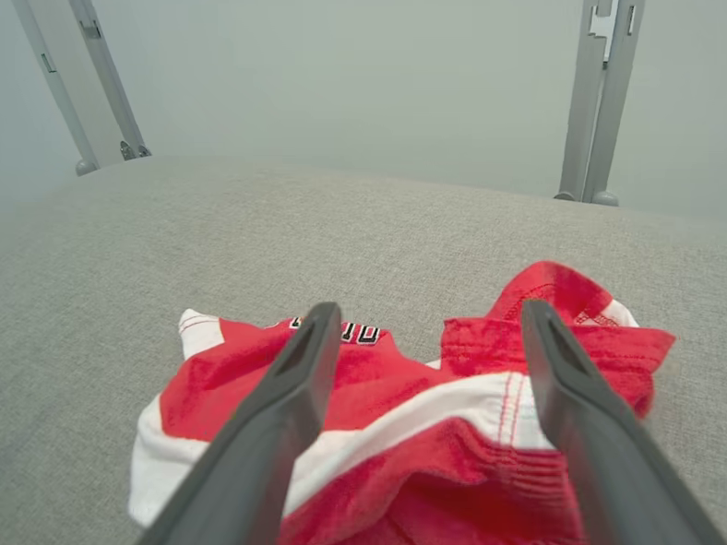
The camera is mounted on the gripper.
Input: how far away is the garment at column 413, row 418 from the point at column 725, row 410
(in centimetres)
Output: 18.5 cm.
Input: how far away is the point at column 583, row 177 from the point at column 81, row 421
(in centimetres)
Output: 70.2 cm.
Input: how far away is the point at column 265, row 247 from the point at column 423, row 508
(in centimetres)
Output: 28.6 cm.
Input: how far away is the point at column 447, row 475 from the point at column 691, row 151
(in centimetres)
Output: 69.0 cm.
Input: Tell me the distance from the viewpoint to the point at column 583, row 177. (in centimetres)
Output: 69.2 cm.
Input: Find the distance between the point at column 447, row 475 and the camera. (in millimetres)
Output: 121 mm.
